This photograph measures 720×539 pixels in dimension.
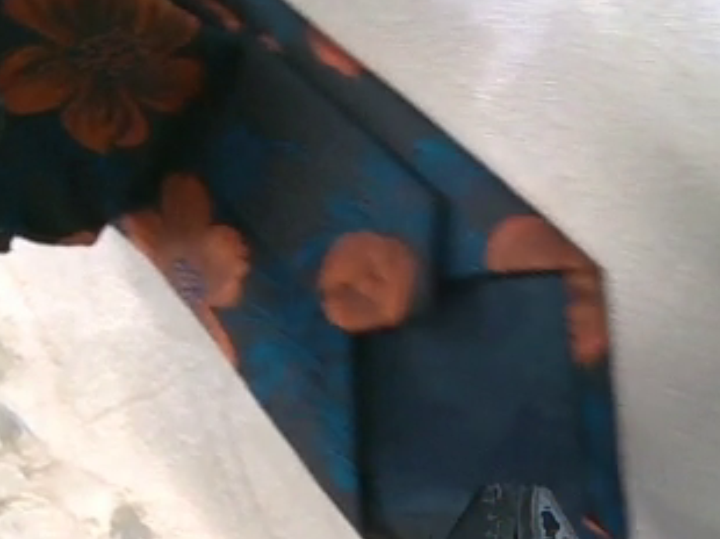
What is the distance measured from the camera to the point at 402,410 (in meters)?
0.193

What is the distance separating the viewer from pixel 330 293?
0.199m

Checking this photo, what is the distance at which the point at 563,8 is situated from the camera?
0.175 metres

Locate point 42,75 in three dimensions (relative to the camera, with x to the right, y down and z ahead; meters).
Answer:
(-0.055, -0.034, 0.181)

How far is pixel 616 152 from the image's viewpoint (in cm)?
16.9

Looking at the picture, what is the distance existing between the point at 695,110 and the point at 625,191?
0.75 inches

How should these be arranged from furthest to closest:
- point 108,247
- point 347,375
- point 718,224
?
point 108,247
point 347,375
point 718,224

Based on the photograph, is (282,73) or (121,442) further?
(121,442)

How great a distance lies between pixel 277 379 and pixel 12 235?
0.203 ft

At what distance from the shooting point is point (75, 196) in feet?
0.694

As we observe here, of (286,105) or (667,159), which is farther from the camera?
(286,105)

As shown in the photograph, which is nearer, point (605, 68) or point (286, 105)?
point (605, 68)

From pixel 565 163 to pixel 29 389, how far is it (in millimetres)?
177

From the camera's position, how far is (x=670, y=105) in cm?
16.3

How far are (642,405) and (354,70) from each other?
0.303 feet

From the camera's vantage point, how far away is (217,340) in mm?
224

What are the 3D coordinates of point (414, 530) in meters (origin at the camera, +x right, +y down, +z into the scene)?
(0.012, 0.057, 0.195)

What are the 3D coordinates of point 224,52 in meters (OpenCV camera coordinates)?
(-0.027, -0.045, 0.208)

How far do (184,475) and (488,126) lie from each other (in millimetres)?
123

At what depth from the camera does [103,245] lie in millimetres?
256

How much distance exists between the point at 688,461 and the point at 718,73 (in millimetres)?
71

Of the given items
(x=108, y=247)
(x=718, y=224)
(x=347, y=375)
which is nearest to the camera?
(x=718, y=224)

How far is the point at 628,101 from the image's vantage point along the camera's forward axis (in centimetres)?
16.8
